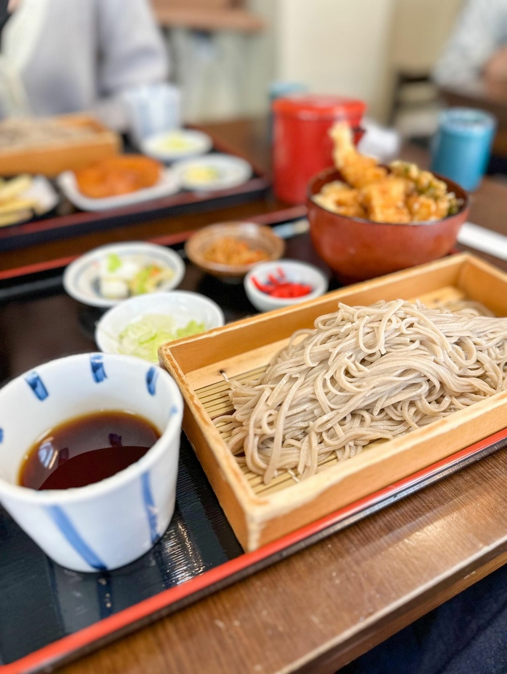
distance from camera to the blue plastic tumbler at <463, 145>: 653 mm
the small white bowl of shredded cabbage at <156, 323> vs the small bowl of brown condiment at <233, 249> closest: the small white bowl of shredded cabbage
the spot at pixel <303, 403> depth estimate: 369 mm
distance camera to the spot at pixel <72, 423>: 357 mm
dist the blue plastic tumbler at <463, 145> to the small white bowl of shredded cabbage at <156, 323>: 411 mm
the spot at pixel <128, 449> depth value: 345 mm
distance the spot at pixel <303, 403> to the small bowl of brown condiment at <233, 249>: 205 mm
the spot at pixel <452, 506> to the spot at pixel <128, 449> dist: 187 mm
